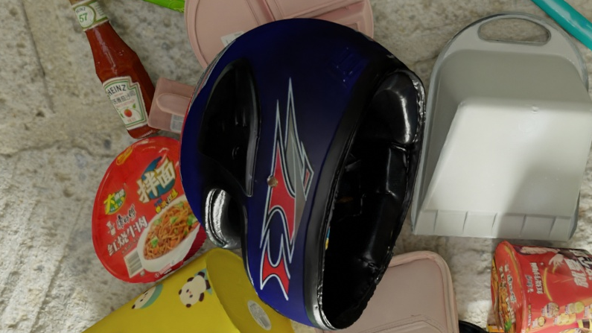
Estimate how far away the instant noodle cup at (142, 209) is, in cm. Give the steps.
Edge pixels: (151, 136), (151, 282)
Actual size ~ 19.1 cm
Apparent size = 282 - 136 = 146 px
Focal length ~ 680 px
Distance from the camera = focal length * actual size / apparent size = 680 * 19.1 / 146 = 89.0 cm
